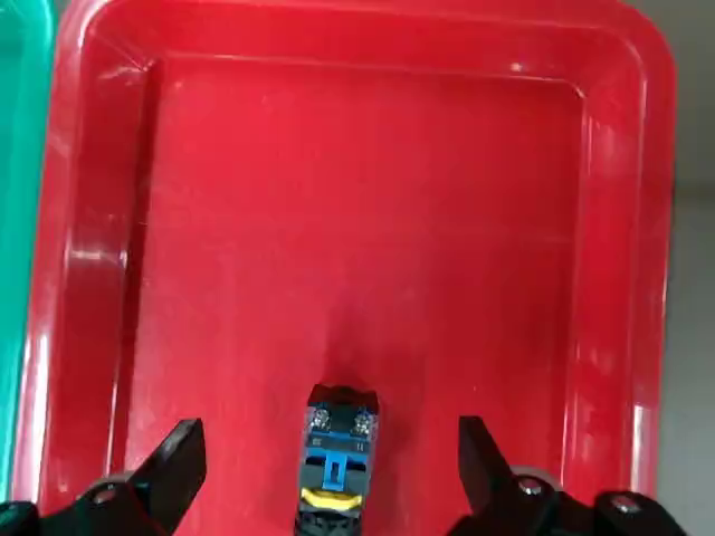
Prompt: Relative to the gripper, where exactly is the green tray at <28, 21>: left/right, above/below, ahead/behind? I need it in inches. A rough figure will do. Positive means left and up and forward.
Response: (5, 6, 2)

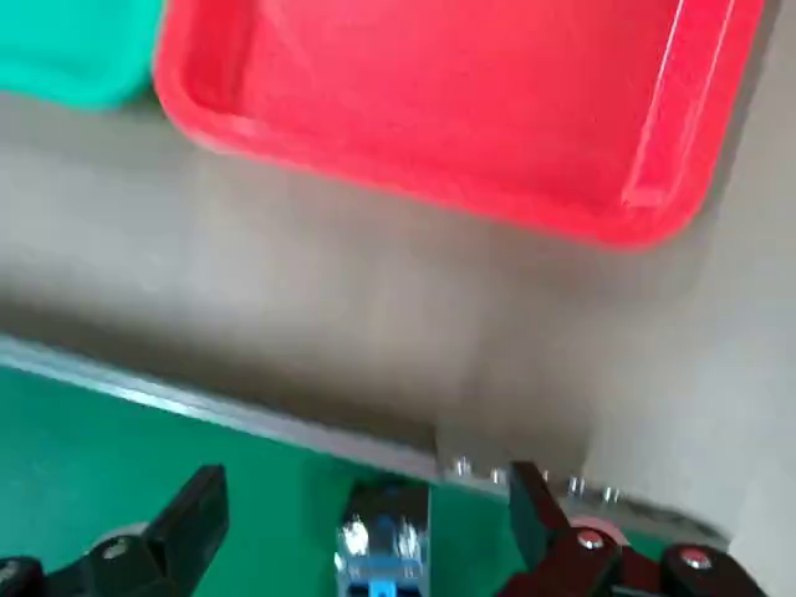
Prompt: Relative to the gripper, where exactly is the green tray at <76, 52>: left/right, above/below, ahead/behind? I need it in inches. A rough figure will do. Count left and up and forward as positive.
Response: (7, 7, 5)

